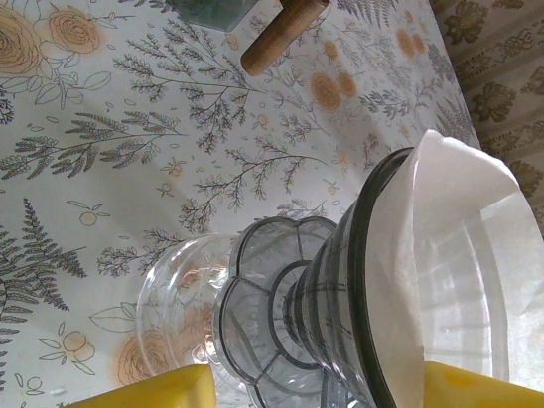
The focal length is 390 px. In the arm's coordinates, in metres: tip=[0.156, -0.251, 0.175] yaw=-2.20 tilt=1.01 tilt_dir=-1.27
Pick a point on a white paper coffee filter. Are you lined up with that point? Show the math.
White paper coffee filter: at (462, 297)
Going straight down, the gripper lands at: (107, 369)
Error right in the picture ≈ 0.092 m
Error up in the picture ≈ 0.028 m
Picture right, in the arm's axes = (cos(yaw), sin(yaw)) = (cos(-2.20), sin(-2.20)) = (-0.589, -0.808)
Picture up, in the arm's axes = (-sin(yaw), cos(yaw)) = (0.808, -0.589)
Move = error right × picture right + error up × picture up = 0.092 × (-0.589, -0.808) + 0.028 × (0.808, -0.589) = (-0.032, -0.091) m
Goal = tip + move = (0.156, -0.251) + (-0.032, -0.091) = (0.124, -0.342) m
Distance to move = √((-0.032)² + (-0.091)²) = 0.096 m
Lined up (within 0.02 m)? 0.096 ≥ 0.02, so no
